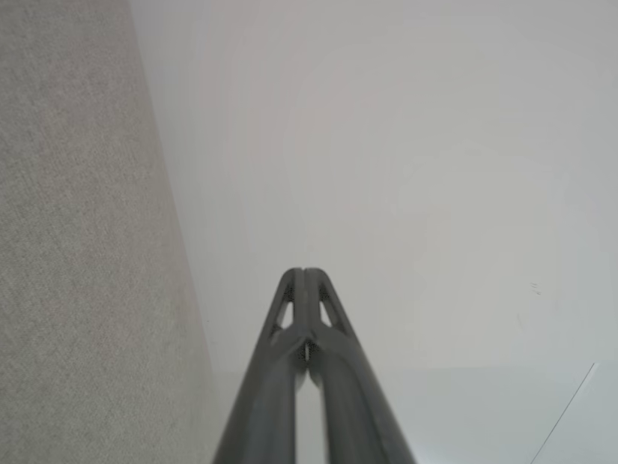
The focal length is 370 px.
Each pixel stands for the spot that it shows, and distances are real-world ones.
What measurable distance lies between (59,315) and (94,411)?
0.252ft

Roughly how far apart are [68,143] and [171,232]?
0.596 ft

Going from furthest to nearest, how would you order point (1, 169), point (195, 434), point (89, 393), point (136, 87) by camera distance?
point (195, 434)
point (136, 87)
point (89, 393)
point (1, 169)

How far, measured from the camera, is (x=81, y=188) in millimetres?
232

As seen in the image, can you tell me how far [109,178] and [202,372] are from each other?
0.349 metres

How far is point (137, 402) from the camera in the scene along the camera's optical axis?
0.988 feet

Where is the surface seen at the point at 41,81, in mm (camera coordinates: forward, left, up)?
(197, 148, 84)

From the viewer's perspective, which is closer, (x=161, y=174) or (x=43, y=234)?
(x=43, y=234)

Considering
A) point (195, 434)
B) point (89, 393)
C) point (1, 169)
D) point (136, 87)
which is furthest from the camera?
point (195, 434)

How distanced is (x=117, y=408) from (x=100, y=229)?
134 mm

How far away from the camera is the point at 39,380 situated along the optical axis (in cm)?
19.4

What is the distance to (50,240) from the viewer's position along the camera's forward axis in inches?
8.01

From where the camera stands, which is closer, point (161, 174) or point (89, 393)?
point (89, 393)

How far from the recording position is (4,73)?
0.562 ft

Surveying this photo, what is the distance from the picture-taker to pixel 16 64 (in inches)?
7.07

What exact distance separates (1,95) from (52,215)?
0.066m

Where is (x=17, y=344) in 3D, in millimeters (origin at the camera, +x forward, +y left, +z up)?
(181, 145, -56)

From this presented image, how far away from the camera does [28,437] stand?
188mm

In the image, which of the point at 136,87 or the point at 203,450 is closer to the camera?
the point at 136,87

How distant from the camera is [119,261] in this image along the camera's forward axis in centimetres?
27.7

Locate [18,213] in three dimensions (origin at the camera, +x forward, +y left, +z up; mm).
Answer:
(181, 146, 9)

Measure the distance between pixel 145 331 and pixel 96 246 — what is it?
0.103 m

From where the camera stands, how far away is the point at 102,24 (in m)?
0.260
